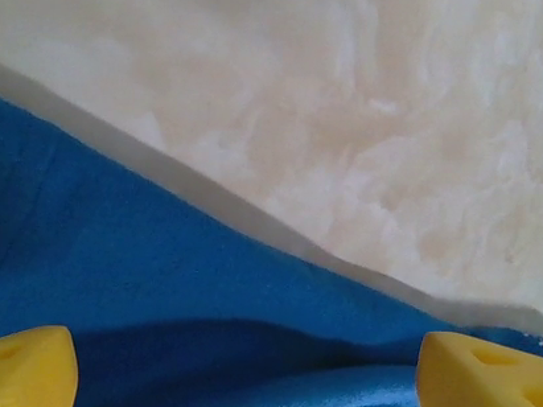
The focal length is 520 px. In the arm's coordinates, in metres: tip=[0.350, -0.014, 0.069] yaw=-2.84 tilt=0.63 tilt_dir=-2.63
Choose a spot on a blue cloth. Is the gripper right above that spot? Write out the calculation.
Blue cloth: at (234, 360)
Spot straight below the gripper: (135, 251)
Offset right in the picture: about 0.028 m
Offset up in the picture: about -0.045 m
Picture right, in the arm's axes = (cos(yaw), sin(yaw)) = (cos(-2.84), sin(-2.84)) = (-0.955, -0.297)
Picture up, in the arm's axes = (-sin(yaw), cos(yaw)) = (0.297, -0.955)
Move = offset right * picture right + offset up * picture up = 0.028 * (-0.955, -0.297) + (-0.045) * (0.297, -0.955) = (-0.040, 0.035) m
Target = tip + move = (0.350, -0.014) + (-0.040, 0.035) = (0.310, 0.021) m
Distance to move = sqrt((-0.040)^2 + 0.035^2) = 0.053 m
Lined up (within 0.02 m)? 0.053 >= 0.02, so no
